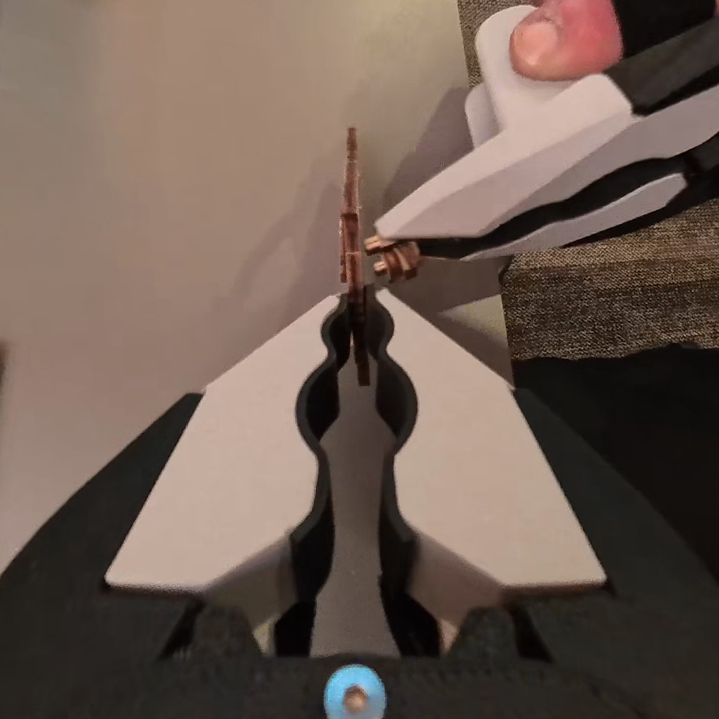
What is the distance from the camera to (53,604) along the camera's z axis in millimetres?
62

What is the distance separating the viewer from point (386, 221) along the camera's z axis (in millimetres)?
136

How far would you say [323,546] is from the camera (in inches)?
2.98

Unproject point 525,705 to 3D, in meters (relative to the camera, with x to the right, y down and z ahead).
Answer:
(0.016, 0.033, 0.050)

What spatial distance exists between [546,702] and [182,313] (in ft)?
0.548

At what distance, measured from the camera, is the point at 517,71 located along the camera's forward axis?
13.2cm

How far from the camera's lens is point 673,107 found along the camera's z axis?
11.5 cm

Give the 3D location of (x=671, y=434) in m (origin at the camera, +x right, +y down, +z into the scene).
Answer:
(0.198, 0.047, 0.324)

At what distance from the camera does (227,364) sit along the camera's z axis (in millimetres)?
188

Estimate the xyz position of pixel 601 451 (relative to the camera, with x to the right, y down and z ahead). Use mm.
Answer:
(155, 58, 327)

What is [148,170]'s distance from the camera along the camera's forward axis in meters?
0.187

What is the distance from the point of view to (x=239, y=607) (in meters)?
0.067

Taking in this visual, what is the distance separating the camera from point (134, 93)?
0.188 metres
